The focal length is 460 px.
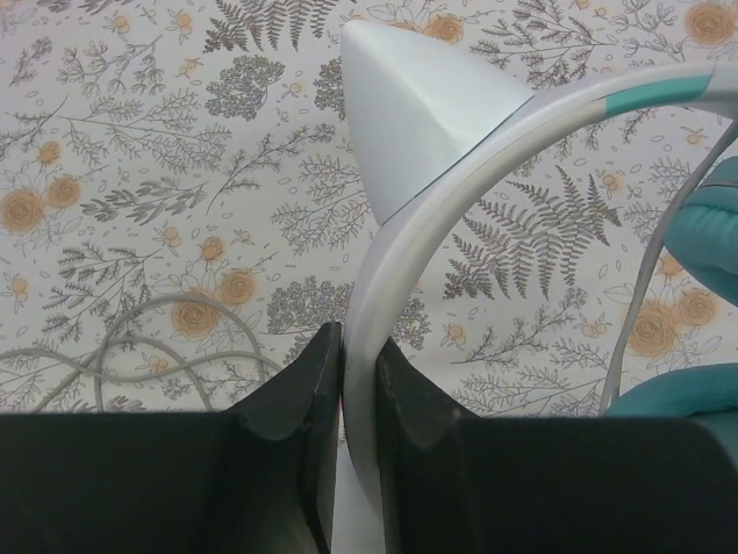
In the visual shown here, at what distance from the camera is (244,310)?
0.373 meters

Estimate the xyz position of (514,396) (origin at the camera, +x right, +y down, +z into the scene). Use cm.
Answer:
(11.5, 9.5, 36.1)

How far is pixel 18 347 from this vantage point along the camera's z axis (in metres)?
0.374

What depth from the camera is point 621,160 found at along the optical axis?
1.242 ft

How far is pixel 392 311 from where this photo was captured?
11.3 cm

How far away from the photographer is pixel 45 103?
39.7 centimetres

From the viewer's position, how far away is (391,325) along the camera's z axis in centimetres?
11.5

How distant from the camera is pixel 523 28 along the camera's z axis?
393mm

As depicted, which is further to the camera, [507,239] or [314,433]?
[507,239]

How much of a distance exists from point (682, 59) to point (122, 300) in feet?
1.683

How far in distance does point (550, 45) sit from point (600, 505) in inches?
17.38

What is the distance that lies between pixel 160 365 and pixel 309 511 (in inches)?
13.72

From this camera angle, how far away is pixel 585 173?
37.8cm

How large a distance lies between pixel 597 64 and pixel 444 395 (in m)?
0.404

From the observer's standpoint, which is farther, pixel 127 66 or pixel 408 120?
pixel 127 66

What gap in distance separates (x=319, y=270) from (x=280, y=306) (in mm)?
43

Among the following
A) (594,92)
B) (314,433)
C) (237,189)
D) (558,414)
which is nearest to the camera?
(314,433)

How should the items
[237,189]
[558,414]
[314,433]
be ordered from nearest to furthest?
[314,433], [558,414], [237,189]

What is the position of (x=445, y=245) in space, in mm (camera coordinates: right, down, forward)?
(62, -26, 375)

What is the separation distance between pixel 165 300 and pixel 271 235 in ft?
0.330

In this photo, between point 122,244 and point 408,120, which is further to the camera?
point 122,244

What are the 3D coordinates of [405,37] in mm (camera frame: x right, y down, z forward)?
(9, -58, 111)

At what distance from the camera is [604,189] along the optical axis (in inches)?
14.82
